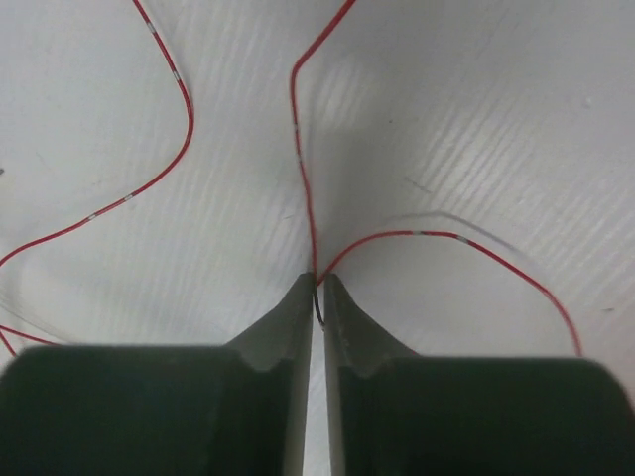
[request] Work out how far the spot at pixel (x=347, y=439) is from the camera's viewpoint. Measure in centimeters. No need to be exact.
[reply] 6 centimeters, roughly.
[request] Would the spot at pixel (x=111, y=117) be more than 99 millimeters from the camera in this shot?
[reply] yes
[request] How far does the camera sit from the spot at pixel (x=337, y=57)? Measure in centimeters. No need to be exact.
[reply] Roughly 12 centimeters.
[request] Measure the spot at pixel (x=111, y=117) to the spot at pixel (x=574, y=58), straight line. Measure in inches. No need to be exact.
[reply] I get 6 inches.
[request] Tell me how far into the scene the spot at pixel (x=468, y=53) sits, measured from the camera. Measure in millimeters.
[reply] The spot at pixel (x=468, y=53) sits about 116 millimeters away.
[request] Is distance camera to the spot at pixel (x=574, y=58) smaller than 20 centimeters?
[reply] yes
